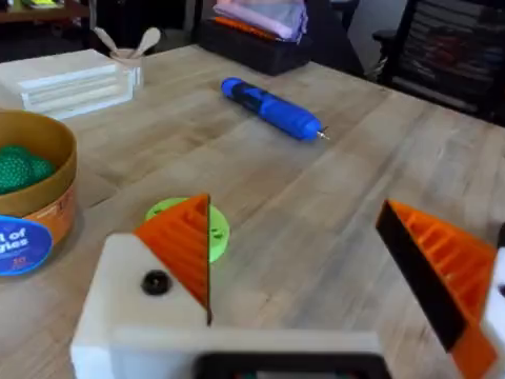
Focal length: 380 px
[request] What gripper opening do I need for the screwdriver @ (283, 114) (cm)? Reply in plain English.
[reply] A gripper closing on the screwdriver @ (283, 114) needs an opening of about 4.2 centimetres.
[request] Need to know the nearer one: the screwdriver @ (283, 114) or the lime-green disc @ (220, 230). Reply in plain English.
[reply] The screwdriver @ (283, 114) and the lime-green disc @ (220, 230) differ in depth, and the closer of them is the lime-green disc.
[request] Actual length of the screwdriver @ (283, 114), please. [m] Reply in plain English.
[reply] The estimated length of the screwdriver @ (283, 114) is 0.210 metres.
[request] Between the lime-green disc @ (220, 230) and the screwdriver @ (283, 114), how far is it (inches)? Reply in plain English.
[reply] The distance separating the screwdriver @ (283, 114) and the lime-green disc @ (220, 230) is roughly 11.7 inches.
